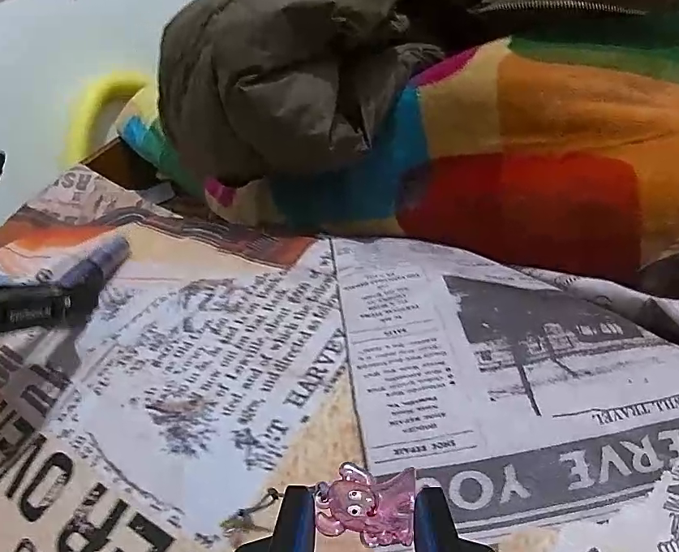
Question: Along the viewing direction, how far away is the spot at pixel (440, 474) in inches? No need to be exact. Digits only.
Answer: 7

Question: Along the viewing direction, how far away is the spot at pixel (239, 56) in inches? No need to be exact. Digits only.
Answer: 11

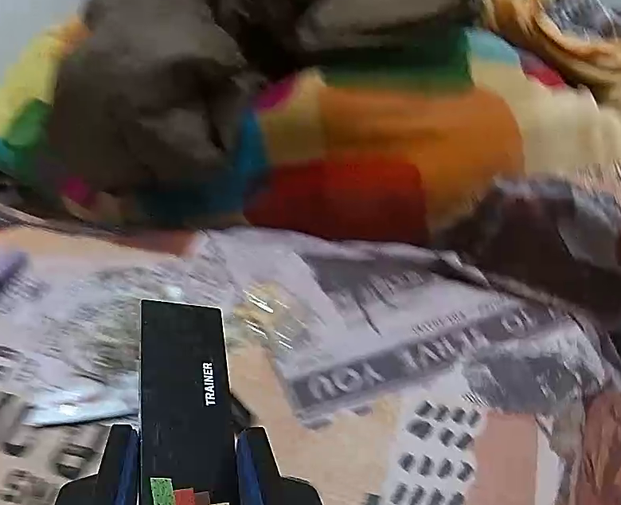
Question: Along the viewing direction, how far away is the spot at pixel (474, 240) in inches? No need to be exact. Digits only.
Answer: 16

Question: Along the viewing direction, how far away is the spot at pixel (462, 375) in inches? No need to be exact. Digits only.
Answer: 11

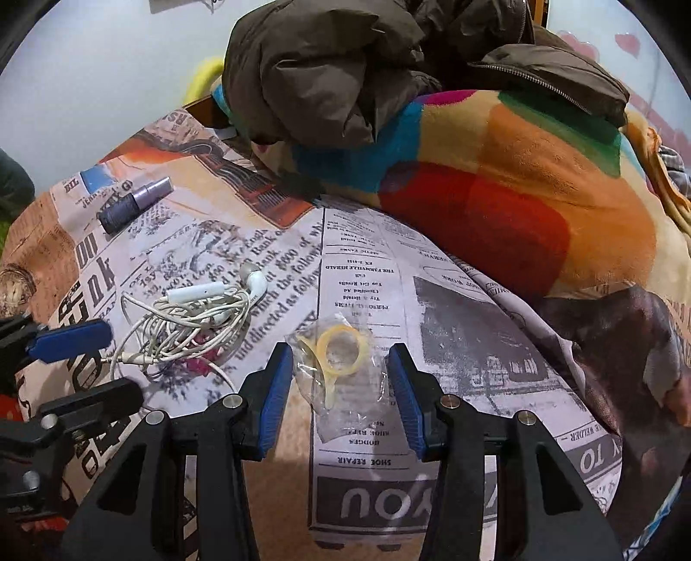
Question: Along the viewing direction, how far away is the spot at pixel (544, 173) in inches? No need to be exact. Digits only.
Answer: 6

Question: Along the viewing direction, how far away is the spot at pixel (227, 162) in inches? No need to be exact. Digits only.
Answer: 10

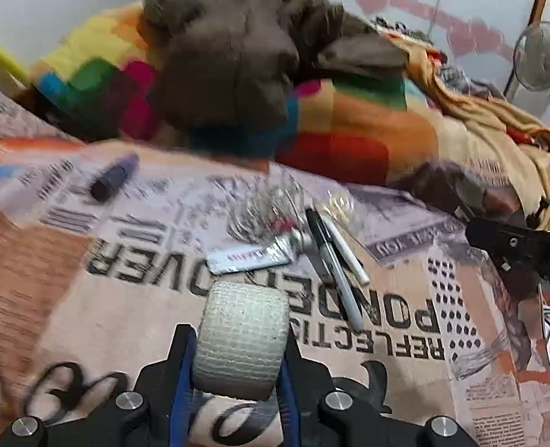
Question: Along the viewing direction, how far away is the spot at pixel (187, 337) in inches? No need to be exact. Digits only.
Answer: 4

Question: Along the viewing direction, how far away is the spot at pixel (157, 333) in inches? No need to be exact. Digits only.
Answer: 9

